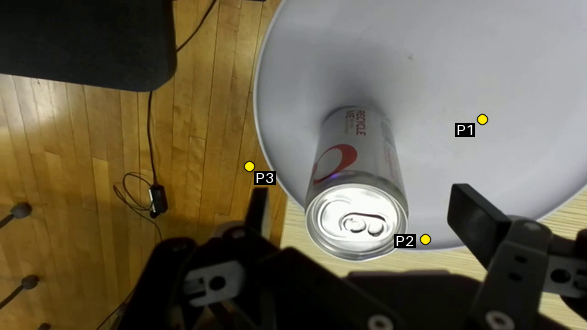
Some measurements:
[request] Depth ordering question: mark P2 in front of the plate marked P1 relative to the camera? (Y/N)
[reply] N.
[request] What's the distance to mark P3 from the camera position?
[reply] Roughly 1256 millimetres.
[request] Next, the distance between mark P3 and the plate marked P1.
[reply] Roughly 1056 millimetres.
